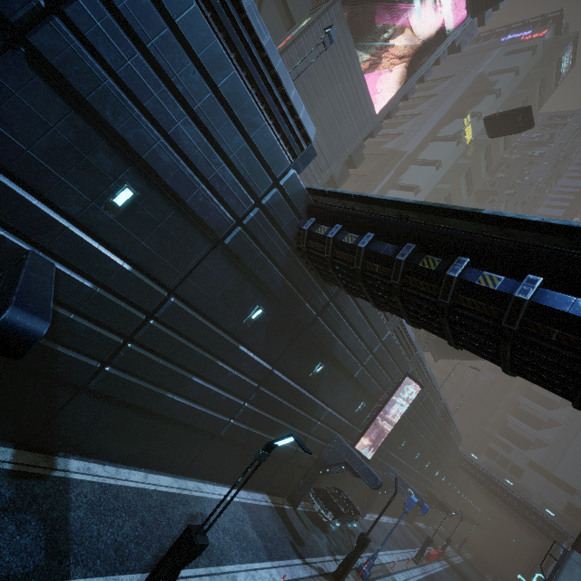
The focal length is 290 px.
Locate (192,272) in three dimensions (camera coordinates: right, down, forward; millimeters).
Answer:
(-3205, -581, 9539)

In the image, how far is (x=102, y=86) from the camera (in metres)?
6.55

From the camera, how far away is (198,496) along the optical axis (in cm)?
1219

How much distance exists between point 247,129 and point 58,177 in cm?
506

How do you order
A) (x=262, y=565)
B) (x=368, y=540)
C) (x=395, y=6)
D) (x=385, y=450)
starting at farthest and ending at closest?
1. (x=395, y=6)
2. (x=385, y=450)
3. (x=368, y=540)
4. (x=262, y=565)

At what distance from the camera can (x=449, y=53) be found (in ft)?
112

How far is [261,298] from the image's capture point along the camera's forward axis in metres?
11.6

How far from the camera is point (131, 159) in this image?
295 inches

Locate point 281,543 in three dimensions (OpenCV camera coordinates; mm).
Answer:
(-406, 11906, 13680)

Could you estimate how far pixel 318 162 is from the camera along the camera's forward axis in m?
23.8

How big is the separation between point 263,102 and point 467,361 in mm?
89056

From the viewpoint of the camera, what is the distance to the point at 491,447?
241ft

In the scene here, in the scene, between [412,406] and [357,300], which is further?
[412,406]

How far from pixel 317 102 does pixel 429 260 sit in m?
20.0

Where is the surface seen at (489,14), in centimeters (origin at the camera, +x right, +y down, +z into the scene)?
(2324, -3213, 3388)

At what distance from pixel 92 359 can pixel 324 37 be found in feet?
49.3

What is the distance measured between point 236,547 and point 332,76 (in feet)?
94.0

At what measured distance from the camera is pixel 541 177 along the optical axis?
59594 millimetres

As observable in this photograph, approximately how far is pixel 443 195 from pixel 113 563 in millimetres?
53730

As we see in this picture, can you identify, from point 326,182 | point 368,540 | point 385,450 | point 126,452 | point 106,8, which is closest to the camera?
point 106,8

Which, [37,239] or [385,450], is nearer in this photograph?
[37,239]

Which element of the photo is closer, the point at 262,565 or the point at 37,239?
the point at 37,239

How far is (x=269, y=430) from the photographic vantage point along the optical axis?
14.5 meters
